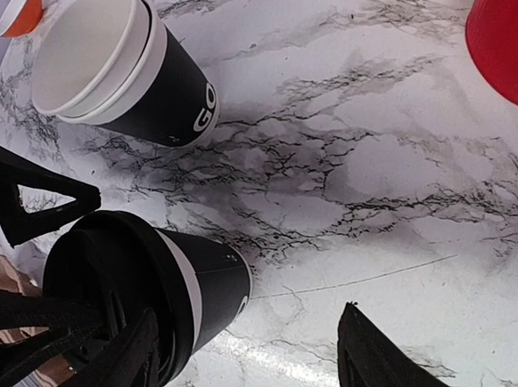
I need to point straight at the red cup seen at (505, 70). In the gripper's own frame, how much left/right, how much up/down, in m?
The gripper should go 0.172 meters to the right and 0.084 meters up.

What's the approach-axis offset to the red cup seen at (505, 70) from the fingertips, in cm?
9.7 centimeters more.

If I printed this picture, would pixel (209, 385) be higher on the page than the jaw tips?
No.

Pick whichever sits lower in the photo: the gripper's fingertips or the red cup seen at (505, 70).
The gripper's fingertips are lower in the photo.

